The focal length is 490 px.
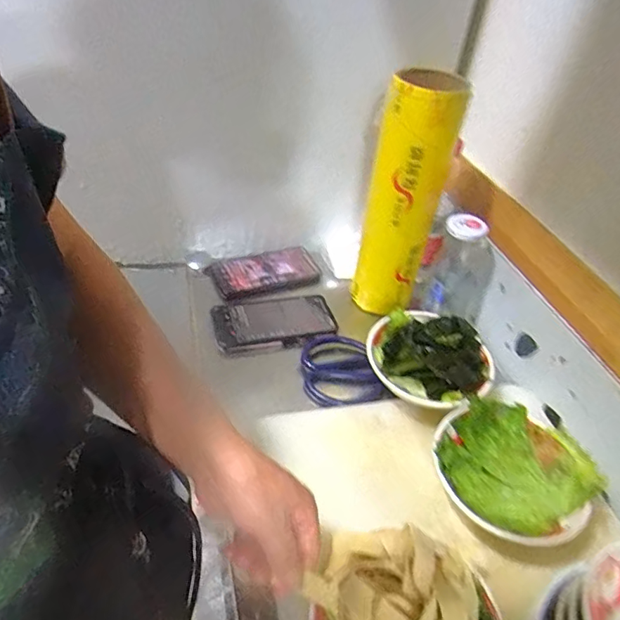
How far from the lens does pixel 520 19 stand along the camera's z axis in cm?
64.3

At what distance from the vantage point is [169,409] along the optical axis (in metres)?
0.365

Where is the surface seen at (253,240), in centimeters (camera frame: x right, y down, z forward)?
(-8.8, -10.9, 77.2)

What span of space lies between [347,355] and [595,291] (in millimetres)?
290

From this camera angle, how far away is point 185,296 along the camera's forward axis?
75.5cm

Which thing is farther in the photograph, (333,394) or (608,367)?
(333,394)

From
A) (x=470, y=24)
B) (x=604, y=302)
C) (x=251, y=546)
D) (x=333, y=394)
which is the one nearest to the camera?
(x=251, y=546)

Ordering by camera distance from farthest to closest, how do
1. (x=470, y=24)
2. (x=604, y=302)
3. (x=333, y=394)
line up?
(x=470, y=24) > (x=333, y=394) > (x=604, y=302)

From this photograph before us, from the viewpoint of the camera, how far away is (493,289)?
2.161 feet

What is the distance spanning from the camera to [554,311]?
1.859ft

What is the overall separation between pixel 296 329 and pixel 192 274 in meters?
0.204

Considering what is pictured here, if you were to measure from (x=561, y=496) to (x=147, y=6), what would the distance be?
2.385 feet

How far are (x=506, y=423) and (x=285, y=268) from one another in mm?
388

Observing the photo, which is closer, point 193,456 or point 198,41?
point 193,456

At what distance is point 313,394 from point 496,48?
0.556 metres

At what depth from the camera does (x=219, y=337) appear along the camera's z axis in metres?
0.646

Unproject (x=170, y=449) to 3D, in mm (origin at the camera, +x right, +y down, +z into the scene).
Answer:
(-104, 104, 370)

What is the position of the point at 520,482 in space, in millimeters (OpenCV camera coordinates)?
(207, 170, 486)

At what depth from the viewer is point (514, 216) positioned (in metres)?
0.618

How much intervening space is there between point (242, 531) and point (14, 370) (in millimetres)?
211

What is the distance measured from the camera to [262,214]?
2.435ft

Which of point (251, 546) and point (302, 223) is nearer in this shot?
point (251, 546)

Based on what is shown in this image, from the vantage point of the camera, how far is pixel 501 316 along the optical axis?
646 millimetres
